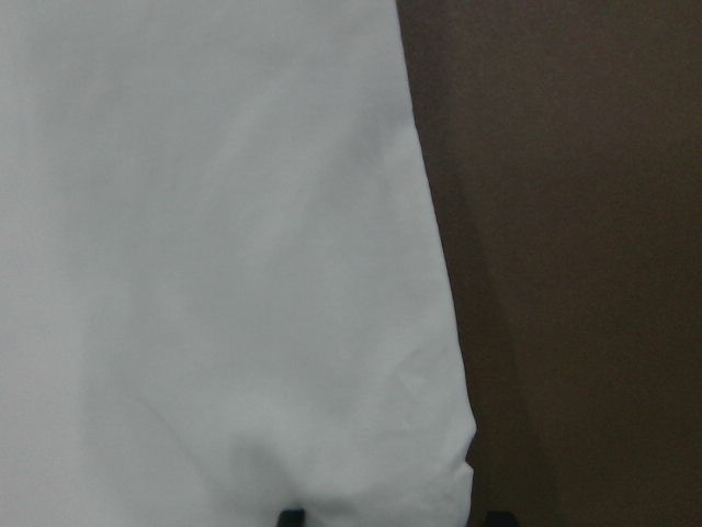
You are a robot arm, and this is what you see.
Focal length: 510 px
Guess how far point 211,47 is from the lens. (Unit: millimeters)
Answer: 160 mm
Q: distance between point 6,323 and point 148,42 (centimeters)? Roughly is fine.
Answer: 11 cm
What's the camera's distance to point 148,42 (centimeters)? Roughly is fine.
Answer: 16 cm
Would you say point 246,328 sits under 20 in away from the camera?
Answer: Yes
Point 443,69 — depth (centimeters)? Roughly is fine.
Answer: 16 cm
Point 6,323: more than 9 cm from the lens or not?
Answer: Yes
